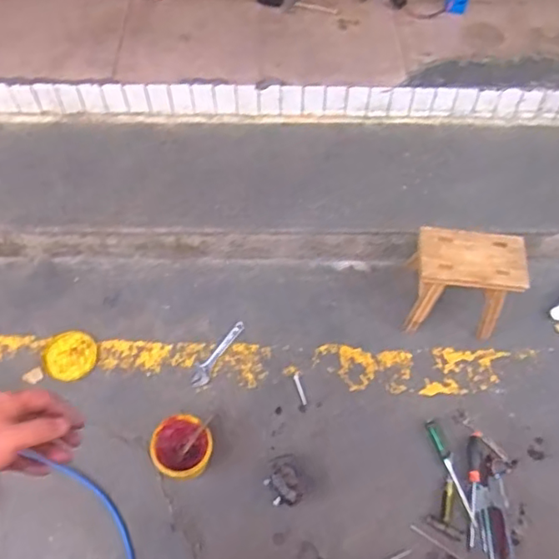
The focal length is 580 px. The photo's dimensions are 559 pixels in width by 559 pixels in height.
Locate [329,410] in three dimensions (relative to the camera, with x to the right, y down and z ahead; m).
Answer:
(0.115, 0.297, 1.328)

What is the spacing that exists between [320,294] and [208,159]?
44.8cm

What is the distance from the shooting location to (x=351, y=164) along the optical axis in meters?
1.520

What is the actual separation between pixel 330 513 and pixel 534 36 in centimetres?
143.5

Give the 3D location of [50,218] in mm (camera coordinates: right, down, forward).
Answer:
(-556, -149, 1417)

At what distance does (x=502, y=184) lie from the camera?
1521 millimetres

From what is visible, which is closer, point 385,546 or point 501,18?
point 385,546

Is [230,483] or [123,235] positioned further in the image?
[123,235]

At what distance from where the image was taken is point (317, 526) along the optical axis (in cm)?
121.1

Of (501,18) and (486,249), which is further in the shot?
(501,18)

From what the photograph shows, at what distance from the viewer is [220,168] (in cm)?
149.0

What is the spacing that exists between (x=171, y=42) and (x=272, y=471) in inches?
43.69

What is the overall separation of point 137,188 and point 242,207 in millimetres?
266

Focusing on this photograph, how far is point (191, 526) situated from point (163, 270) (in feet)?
2.060

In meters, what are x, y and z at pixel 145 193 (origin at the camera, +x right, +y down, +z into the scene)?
(-0.331, -0.212, 1.445)

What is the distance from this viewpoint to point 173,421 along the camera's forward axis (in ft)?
4.006

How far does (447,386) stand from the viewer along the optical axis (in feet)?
4.493

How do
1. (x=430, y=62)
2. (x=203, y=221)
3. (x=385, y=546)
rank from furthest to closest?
(x=430, y=62) > (x=203, y=221) > (x=385, y=546)

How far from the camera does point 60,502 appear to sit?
1185 mm

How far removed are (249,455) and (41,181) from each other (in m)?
0.840

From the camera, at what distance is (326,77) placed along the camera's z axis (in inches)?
61.30

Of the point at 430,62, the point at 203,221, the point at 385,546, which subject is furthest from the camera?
the point at 430,62

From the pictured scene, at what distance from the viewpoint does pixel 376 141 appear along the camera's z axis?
61.72 inches
